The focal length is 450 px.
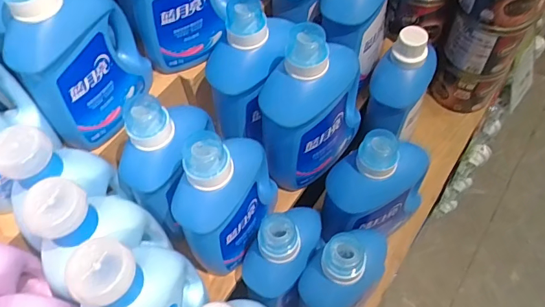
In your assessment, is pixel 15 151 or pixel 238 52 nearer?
pixel 15 151

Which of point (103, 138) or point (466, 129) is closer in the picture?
point (103, 138)

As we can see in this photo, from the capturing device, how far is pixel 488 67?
952 millimetres

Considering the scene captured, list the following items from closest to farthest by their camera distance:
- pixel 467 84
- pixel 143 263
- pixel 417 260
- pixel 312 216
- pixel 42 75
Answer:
pixel 143 263 → pixel 42 75 → pixel 312 216 → pixel 467 84 → pixel 417 260

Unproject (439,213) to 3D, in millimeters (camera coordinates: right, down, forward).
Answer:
(583, 209, 1584)

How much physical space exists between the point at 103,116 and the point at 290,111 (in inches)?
11.07

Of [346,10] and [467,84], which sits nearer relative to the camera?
[346,10]

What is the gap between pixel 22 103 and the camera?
62.3 centimetres

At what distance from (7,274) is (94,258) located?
0.200 m

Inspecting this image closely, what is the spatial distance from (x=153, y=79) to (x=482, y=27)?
641 mm

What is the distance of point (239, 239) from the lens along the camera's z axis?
0.681 metres

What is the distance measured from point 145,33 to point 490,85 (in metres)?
0.737

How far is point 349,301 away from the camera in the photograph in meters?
0.710

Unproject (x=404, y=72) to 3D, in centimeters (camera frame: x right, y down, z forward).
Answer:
(24.2, -14.9, 83.3)

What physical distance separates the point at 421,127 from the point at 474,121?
0.466 feet

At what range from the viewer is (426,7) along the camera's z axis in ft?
3.060

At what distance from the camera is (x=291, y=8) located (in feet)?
2.785

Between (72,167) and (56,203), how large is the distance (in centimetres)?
14.6

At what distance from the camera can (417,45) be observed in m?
0.775

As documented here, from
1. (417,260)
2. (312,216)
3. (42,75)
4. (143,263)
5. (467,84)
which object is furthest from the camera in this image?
(417,260)

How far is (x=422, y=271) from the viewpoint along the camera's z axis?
1678 mm

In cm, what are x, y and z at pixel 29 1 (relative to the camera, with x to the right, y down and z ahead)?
(-28.8, -18.0, 53.6)

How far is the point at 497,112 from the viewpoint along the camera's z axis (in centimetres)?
147.0
